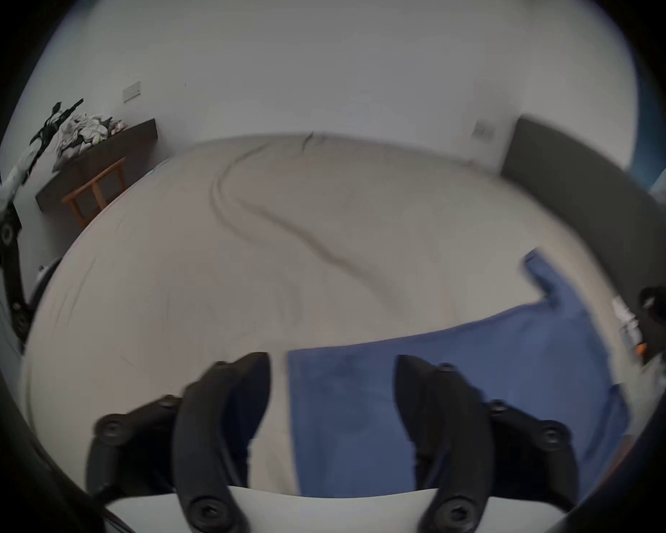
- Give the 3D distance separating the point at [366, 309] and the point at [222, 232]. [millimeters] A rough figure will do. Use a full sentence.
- distance from the point at [366, 309] to the point at [222, 232] is roughly 251 mm
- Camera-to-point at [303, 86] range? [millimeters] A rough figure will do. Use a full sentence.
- The distance from the camera to the point at [303, 86] is 731 mm.
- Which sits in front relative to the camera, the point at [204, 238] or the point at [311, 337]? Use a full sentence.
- Weighing the point at [204, 238] against the point at [311, 337] for camera distance, the nearer is the point at [311, 337].
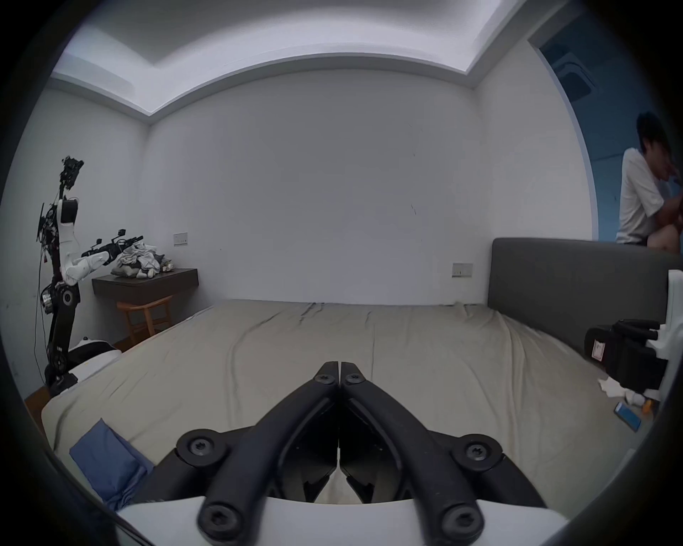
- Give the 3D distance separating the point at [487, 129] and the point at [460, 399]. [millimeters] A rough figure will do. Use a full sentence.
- distance from the point at [487, 129] to the point at [460, 399] is roughly 1796 mm
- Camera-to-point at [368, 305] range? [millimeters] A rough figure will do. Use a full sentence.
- The distance from the camera to the point at [368, 305] is 1318 mm.
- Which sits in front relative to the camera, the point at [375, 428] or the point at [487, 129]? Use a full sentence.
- Weighing the point at [375, 428] against the point at [487, 129] for camera distance, the nearer is the point at [375, 428].
